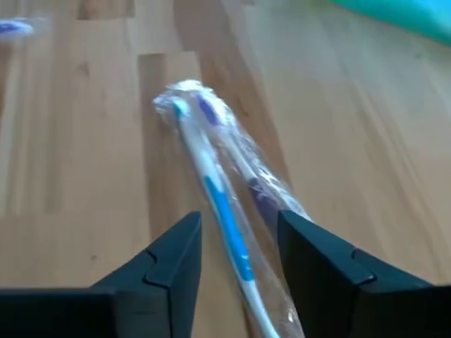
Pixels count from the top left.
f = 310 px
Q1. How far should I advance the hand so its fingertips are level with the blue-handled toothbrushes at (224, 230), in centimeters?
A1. 5.0 centimetres

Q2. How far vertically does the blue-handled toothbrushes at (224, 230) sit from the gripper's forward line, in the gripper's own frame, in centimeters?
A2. 3.5 centimetres down

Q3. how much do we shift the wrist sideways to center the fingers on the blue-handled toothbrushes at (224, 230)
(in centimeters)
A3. 0.6 centimetres left

